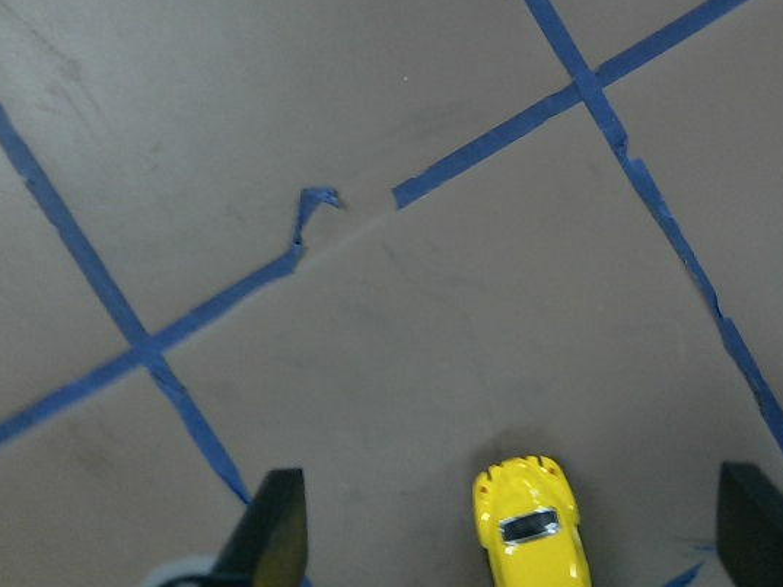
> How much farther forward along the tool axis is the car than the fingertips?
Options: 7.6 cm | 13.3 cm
13.3 cm
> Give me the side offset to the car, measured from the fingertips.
Right: 1.9 cm.
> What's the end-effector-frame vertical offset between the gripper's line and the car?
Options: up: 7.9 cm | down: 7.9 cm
down: 7.9 cm
